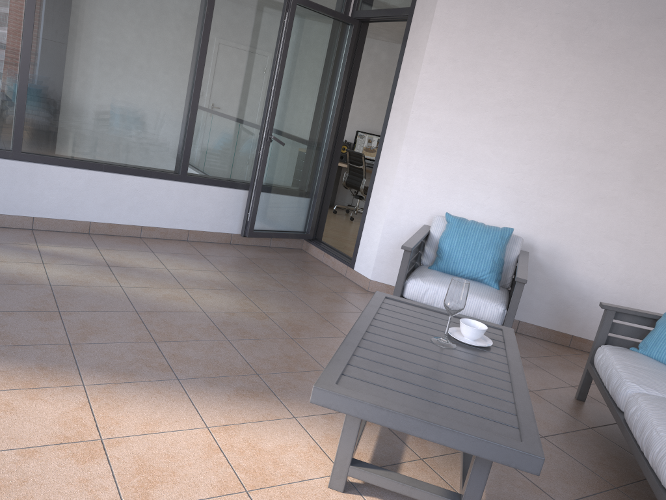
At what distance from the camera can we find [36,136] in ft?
13.8

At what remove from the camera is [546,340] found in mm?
4432

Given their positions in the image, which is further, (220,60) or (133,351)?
(220,60)

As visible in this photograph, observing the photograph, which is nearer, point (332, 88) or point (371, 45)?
point (332, 88)

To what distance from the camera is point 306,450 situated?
2.29 metres

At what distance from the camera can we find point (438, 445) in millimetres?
2549

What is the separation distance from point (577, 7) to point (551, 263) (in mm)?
1814

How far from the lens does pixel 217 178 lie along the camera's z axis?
5035mm

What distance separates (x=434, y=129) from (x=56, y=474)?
3427 mm

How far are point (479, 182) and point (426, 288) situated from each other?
1.09m

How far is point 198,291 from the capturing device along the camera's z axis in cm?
380

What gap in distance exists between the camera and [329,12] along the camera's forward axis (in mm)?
4812

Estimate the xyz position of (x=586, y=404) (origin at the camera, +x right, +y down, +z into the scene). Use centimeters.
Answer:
(149, 90, 338)

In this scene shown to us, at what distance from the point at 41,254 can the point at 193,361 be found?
1.71 metres

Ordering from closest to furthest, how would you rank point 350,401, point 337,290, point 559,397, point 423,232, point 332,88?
point 350,401 < point 559,397 < point 423,232 < point 337,290 < point 332,88

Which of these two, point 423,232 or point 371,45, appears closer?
point 423,232

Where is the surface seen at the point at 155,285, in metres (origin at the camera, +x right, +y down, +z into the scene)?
(-1.15, 0.23, 3.75)

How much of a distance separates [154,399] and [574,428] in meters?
2.13

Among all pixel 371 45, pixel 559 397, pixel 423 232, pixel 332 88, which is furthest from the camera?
pixel 371 45

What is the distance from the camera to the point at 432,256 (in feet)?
13.8

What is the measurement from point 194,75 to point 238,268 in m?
1.61

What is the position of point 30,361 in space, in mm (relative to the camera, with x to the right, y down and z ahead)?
(-1307, 480, 2495)

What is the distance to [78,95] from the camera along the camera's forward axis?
14.1ft
